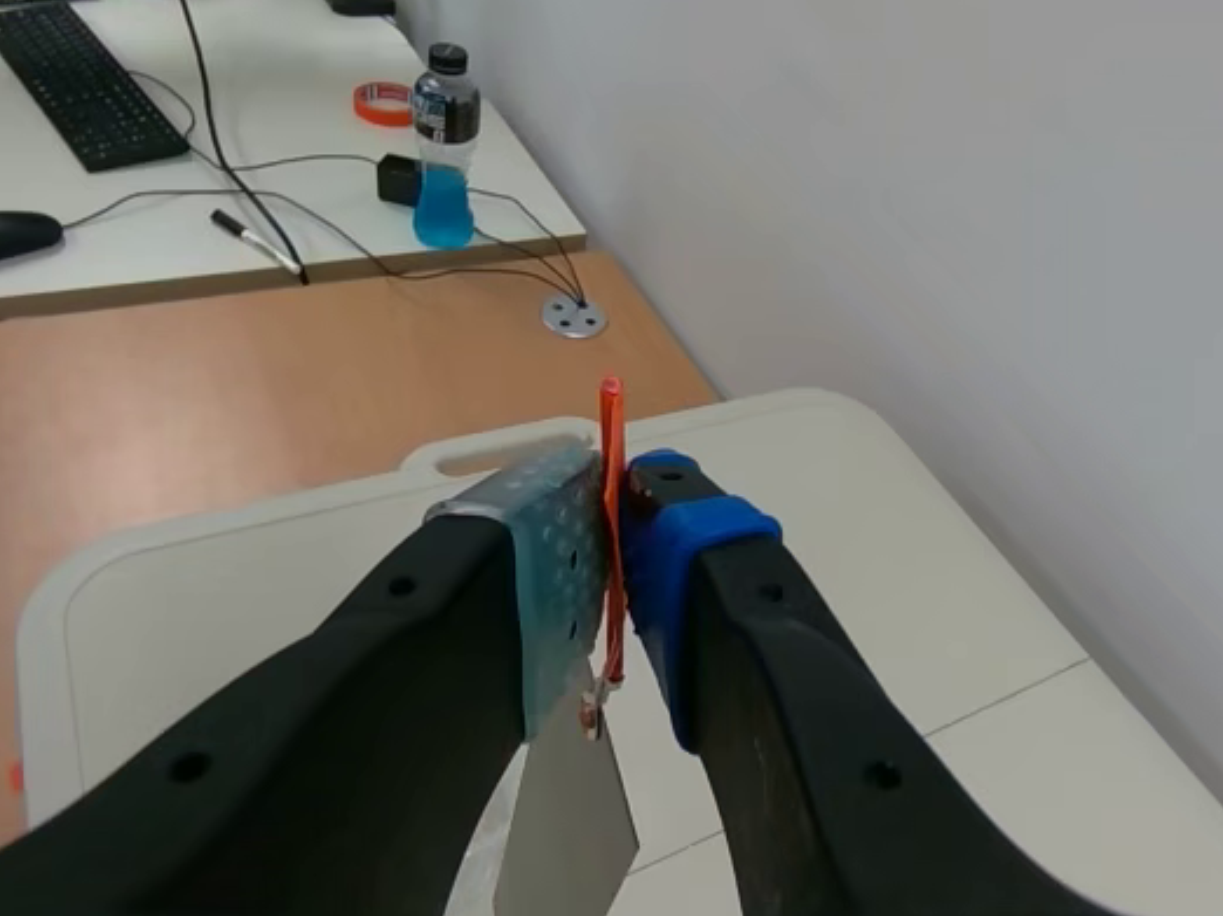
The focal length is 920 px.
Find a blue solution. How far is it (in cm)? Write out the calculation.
Pixel: (441, 219)
Edges: (443, 167), (443, 247)
Span in pixels = 247 − 167 = 80 px
Actual span ≈ 9.1 cm
Depth = focal length × actual span / span in pixels = 920 × 9.1 / 80 = 104.7 cm
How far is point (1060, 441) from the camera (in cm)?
66.2
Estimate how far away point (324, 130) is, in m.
1.18
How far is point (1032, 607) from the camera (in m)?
0.61
